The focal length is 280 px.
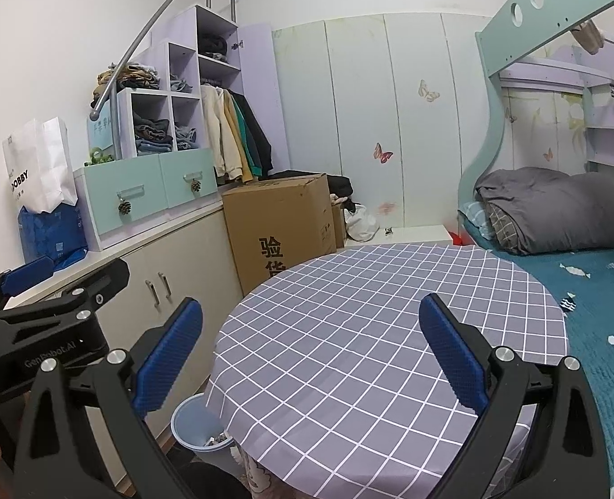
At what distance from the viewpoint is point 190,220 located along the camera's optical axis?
3.559 feet

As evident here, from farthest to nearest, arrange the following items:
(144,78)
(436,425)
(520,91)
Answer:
(520,91)
(144,78)
(436,425)

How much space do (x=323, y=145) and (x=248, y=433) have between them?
1.72 m

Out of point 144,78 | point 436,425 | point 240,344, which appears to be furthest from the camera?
point 144,78

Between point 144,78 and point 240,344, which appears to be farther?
point 144,78

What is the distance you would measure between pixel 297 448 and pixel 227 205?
3.805ft

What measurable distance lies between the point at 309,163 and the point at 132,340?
58.39 inches

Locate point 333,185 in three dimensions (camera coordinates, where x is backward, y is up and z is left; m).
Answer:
(-1.614, 0.378, -0.155)

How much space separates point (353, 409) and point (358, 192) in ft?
5.38

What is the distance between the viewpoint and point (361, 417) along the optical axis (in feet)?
0.80

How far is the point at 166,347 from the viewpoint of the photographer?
80 millimetres

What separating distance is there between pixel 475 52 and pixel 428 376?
1902mm

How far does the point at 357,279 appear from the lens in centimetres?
54.0

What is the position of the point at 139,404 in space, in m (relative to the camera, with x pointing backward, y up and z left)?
(-0.058, -0.045, 0.046)

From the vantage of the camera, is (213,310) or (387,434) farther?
(213,310)

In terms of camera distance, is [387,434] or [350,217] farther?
[350,217]

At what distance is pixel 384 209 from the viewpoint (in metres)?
1.77

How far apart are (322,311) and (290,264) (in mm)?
828

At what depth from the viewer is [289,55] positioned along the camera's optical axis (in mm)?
1530

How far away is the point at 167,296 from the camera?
0.95m

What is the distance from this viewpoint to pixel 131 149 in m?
0.86

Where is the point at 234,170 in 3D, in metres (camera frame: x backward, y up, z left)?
(-1.374, 0.410, 0.383)

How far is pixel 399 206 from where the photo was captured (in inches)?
68.16
